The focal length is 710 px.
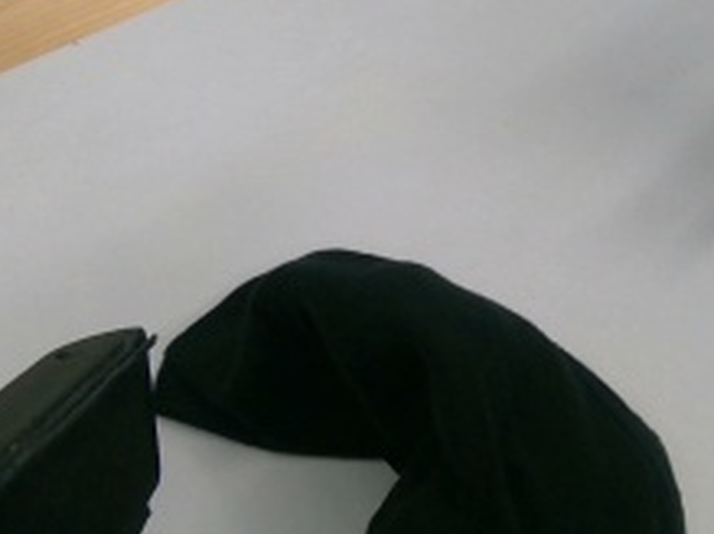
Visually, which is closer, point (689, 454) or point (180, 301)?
point (689, 454)

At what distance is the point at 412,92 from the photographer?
0.403m

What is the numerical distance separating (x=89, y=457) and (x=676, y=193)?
1.168ft

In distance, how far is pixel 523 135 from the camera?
0.387 meters

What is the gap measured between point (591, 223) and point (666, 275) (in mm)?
44

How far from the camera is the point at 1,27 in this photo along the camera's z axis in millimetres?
445

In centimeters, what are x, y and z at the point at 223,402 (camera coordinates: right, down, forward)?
(-4.9, 5.0, 26.1)

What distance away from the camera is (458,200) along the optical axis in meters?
0.355

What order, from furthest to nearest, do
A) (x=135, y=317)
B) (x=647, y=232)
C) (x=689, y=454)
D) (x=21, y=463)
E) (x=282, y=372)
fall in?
(x=647, y=232) → (x=135, y=317) → (x=689, y=454) → (x=282, y=372) → (x=21, y=463)

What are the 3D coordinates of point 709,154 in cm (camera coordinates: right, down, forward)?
(19.5, -6.2, 38.6)

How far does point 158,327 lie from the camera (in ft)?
0.994

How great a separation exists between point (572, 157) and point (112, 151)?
0.237 m

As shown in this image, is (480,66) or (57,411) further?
(480,66)

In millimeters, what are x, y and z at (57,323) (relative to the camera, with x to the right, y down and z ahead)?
(-126, 24, 301)

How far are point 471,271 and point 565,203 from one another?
0.070 m

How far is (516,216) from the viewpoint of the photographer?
0.351 metres

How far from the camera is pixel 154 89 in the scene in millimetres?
393

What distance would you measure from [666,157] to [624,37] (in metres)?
0.107

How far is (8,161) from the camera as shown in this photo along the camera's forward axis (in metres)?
0.357

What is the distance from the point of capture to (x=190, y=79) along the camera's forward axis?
399 mm

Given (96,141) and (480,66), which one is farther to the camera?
(480,66)

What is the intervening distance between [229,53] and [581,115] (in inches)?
7.97

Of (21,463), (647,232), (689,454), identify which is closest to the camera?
(21,463)
